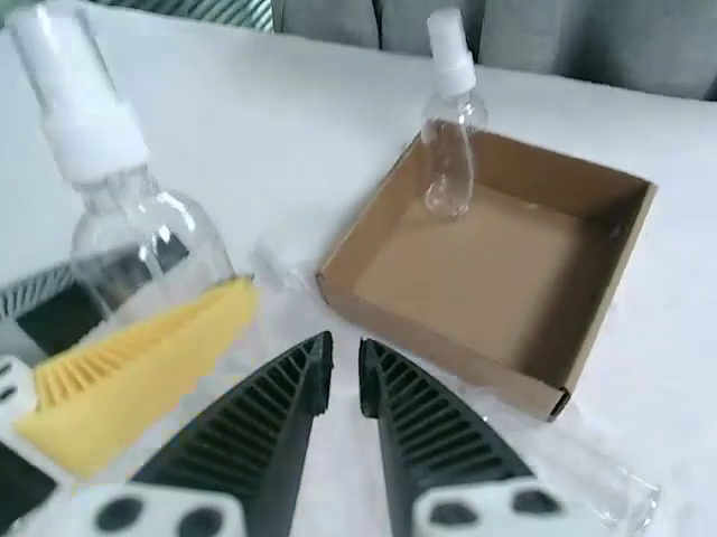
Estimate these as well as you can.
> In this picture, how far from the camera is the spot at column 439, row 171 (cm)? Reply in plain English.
Roughly 36.6 centimetres from the viewpoint.
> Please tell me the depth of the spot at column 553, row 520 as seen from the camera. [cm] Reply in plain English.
I'd say 7.3 centimetres.
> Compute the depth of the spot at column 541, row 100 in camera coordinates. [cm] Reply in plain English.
44.8 centimetres or so.
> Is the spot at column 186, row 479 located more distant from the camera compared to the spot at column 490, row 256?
no
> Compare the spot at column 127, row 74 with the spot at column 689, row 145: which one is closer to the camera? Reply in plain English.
The spot at column 689, row 145 is nearer the lens.
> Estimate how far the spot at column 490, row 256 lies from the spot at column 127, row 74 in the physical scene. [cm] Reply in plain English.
approx 45.2 centimetres
